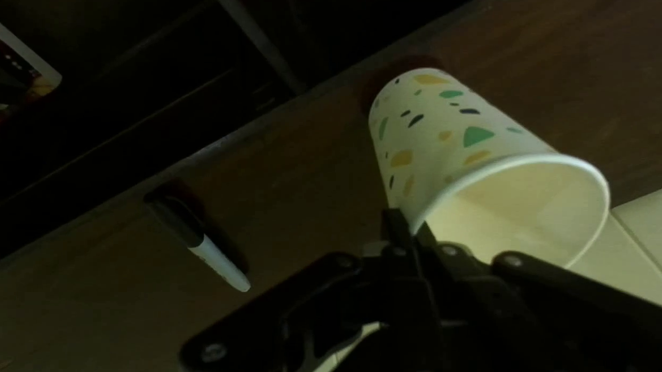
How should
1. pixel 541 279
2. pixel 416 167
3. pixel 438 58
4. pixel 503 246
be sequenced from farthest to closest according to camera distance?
pixel 438 58 > pixel 503 246 > pixel 416 167 > pixel 541 279

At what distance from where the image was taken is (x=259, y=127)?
247mm

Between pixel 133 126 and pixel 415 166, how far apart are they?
11.89 inches

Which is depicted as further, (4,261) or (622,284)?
(622,284)

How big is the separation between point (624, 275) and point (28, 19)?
0.651m

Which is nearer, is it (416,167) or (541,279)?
(541,279)

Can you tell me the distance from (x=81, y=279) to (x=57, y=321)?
0.239ft

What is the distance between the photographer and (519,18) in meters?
0.221

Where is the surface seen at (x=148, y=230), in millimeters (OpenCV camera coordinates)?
(-134, 33, 288)

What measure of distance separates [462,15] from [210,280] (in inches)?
11.05

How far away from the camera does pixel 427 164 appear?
0.511ft

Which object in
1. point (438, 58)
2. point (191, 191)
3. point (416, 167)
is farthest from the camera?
point (191, 191)

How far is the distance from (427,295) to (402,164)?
8.7 centimetres

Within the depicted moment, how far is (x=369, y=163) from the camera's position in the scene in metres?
0.279

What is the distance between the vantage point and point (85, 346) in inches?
15.16

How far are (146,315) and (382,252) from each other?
31.8 cm

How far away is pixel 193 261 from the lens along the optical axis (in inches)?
12.60

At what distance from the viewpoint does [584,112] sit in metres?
0.282

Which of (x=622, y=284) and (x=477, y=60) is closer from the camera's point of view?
(x=477, y=60)

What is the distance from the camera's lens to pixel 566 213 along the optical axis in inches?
6.85

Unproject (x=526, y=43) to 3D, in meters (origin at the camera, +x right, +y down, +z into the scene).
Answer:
(0.116, -0.085, 0.233)

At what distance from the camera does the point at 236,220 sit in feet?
0.985

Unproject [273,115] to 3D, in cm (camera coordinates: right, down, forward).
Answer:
(-3.6, -4.4, 24.3)
